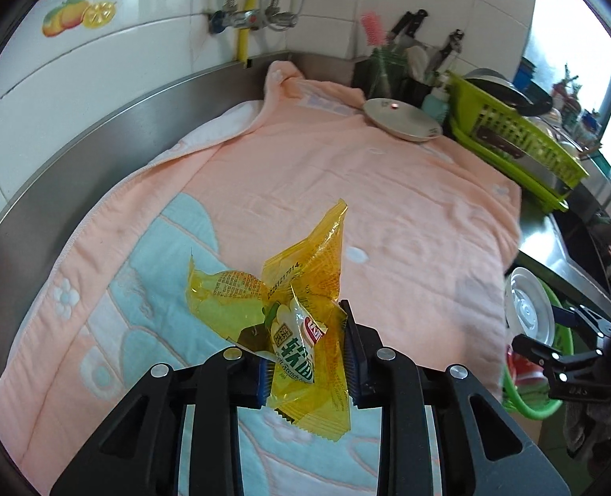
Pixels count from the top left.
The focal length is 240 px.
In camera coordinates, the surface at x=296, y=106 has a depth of 47.6 centimeters.
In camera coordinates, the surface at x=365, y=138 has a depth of 40.7 centimeters.
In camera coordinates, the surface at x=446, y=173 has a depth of 37.3 centimeters.
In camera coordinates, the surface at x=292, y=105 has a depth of 47.8 centimeters.
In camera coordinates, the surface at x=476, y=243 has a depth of 28.3 centimeters.
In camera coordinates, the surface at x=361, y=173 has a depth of 33.9 centimeters.
